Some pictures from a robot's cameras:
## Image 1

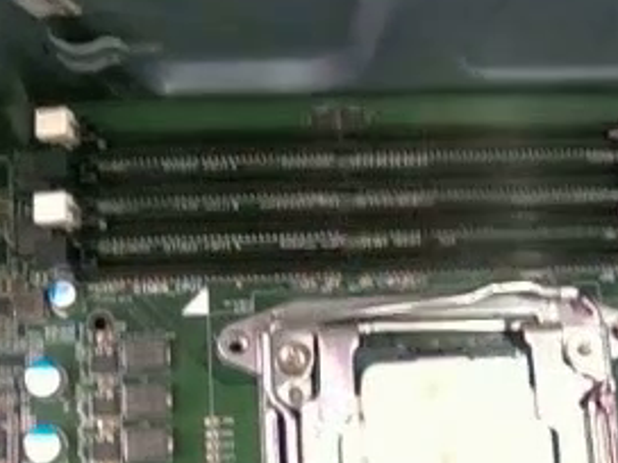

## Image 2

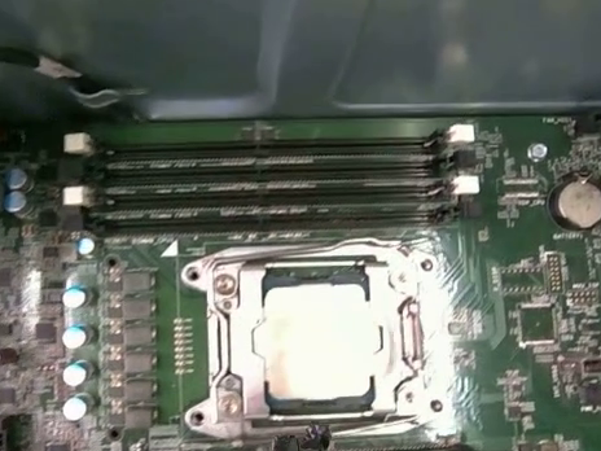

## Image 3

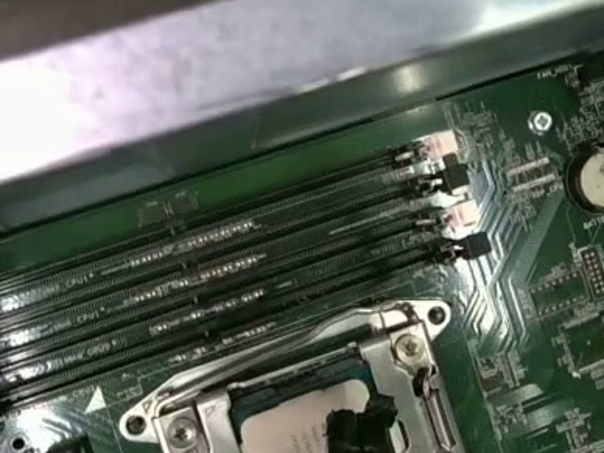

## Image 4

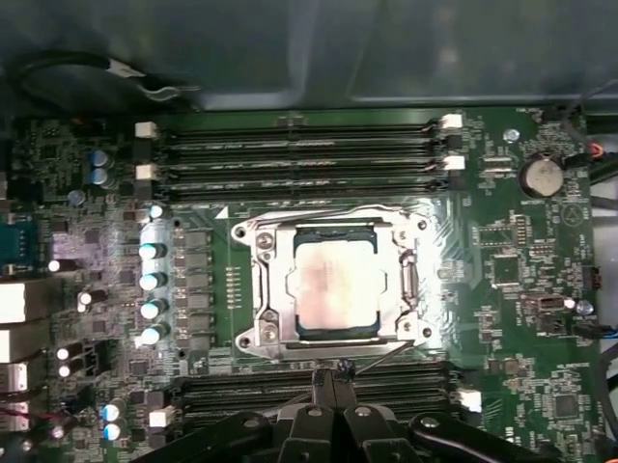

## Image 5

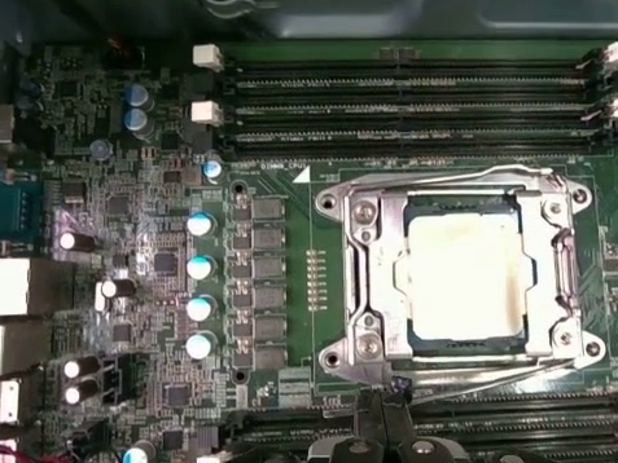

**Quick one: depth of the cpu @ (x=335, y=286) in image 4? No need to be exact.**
192 millimetres

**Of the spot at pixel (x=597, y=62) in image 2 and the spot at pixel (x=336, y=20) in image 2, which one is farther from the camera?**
the spot at pixel (x=597, y=62) in image 2

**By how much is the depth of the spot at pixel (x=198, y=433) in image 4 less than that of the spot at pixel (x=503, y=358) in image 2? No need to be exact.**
116 millimetres

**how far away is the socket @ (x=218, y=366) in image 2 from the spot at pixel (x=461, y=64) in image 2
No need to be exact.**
142 millimetres

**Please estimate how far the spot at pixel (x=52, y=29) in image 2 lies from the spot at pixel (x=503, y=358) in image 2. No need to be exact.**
203 millimetres

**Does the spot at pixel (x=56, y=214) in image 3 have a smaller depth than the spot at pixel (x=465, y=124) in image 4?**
yes

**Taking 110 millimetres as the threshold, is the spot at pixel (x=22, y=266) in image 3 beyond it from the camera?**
yes

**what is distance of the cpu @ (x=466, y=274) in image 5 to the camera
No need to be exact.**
178 millimetres

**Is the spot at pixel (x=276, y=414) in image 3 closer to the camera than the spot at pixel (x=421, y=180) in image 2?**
yes

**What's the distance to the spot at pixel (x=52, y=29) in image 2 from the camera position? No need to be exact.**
149 millimetres

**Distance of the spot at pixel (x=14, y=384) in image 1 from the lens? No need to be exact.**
206 millimetres

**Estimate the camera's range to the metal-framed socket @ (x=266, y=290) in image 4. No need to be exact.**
194 millimetres

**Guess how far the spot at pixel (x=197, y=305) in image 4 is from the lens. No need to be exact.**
190 millimetres

